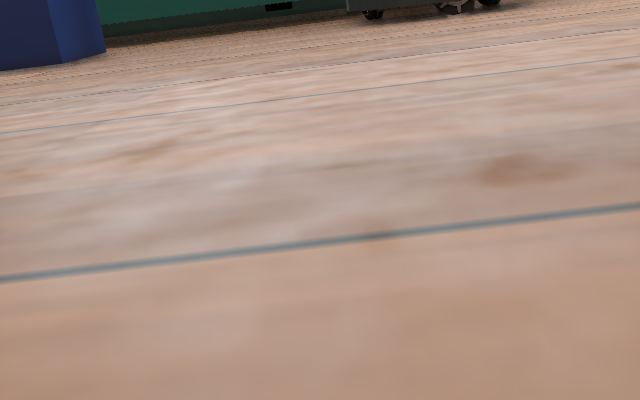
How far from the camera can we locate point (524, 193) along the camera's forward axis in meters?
0.23

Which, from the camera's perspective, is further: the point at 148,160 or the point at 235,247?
the point at 148,160

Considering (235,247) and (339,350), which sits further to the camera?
(235,247)

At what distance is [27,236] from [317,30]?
1.40 meters

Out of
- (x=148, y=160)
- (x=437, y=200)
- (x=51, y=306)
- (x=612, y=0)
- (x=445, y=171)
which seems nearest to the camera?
(x=51, y=306)

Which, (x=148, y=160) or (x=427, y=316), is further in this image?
(x=148, y=160)

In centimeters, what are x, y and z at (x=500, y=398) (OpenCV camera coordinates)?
(3.6, 3.9, 11.7)

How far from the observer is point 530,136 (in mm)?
302

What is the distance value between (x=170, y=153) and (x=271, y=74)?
1.202ft

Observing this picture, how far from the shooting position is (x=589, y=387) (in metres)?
0.12

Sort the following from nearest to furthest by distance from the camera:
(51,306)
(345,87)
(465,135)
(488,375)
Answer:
(488,375) < (51,306) < (465,135) < (345,87)

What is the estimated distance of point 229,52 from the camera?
115.5 cm

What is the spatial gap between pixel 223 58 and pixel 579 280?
0.94 meters

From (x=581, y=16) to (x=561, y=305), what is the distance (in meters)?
0.97

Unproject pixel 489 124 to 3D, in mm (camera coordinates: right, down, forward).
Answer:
(96, -43, 337)

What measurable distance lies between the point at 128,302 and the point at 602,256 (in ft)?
0.46

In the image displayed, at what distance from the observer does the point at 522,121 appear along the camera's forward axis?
33.4cm

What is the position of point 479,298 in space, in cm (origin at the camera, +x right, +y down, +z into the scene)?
(4.2, 2.6, 15.5)

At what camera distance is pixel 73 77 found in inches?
40.19

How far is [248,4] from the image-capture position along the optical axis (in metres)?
2.07

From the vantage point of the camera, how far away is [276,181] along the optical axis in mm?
279

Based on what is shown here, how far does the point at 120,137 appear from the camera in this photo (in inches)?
17.05

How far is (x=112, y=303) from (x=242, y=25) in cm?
281.1
